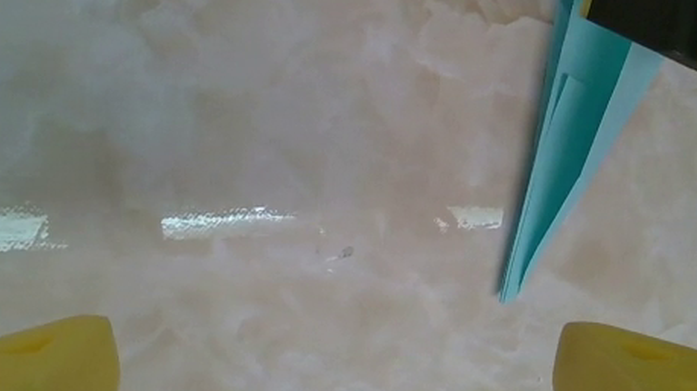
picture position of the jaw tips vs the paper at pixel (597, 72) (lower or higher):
Lower
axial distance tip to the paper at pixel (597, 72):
17.5 centimetres
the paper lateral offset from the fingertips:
Right: 11.2 centimetres
